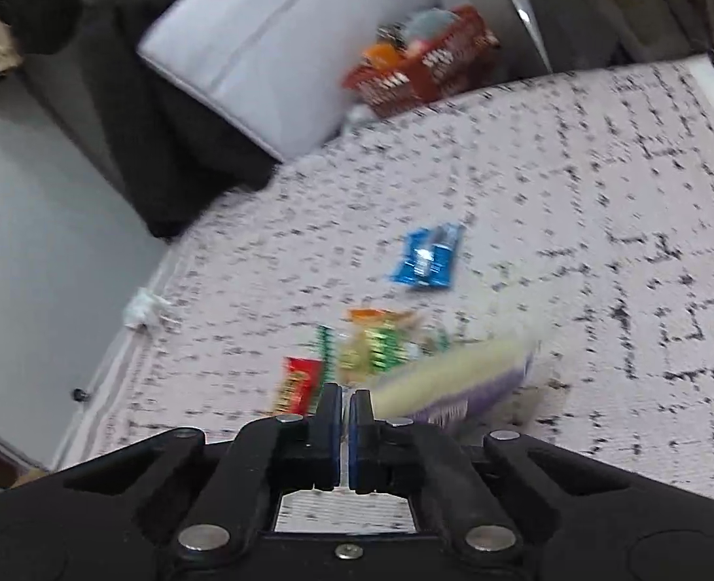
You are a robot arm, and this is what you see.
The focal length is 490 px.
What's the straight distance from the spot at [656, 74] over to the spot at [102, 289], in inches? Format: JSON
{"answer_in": 64.3}
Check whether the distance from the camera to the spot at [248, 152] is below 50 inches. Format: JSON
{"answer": true}
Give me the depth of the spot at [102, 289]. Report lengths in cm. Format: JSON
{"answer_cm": 150.9}
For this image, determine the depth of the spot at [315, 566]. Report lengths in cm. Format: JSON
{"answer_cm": 5.4}
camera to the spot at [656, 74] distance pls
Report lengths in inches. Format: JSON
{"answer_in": 14.4}
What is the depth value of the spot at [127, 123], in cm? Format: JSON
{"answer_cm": 59.9}
